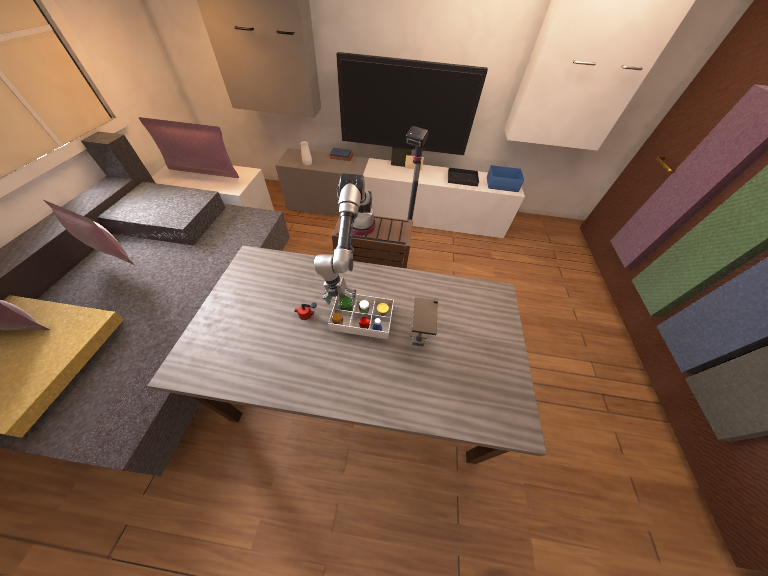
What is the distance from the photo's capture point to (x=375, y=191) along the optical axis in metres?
2.86

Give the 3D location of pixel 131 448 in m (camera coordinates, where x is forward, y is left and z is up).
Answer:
(1.301, 1.191, -0.757)

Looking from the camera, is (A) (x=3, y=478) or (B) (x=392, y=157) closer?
(A) (x=3, y=478)

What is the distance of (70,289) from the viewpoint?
1.83 meters

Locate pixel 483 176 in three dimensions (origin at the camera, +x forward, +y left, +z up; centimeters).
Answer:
(286.7, -103.5, 115.9)

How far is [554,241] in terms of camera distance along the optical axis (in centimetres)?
312.9

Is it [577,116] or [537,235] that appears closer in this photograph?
[577,116]

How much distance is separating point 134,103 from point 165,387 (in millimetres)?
2751

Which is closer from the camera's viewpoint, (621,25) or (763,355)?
(763,355)

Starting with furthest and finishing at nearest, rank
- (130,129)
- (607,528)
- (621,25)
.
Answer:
(130,129), (621,25), (607,528)

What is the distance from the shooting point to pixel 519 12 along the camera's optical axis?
2129 mm

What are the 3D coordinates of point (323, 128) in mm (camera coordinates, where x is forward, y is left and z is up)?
(3010, 661, 1741)

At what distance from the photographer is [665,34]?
6.115 ft

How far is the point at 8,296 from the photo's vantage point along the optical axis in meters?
1.64

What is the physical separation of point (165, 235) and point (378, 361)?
195.5 centimetres

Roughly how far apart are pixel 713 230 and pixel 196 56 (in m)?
4.43

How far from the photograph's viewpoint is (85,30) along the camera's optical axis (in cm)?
204.1

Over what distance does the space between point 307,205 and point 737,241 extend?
337.7 cm

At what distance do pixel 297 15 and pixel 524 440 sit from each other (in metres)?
3.07

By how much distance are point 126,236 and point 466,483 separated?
9.919 feet

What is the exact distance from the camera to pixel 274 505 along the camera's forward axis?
157.0 cm

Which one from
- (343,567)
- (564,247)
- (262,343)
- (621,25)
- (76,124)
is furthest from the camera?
(564,247)

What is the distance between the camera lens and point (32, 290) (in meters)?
1.74
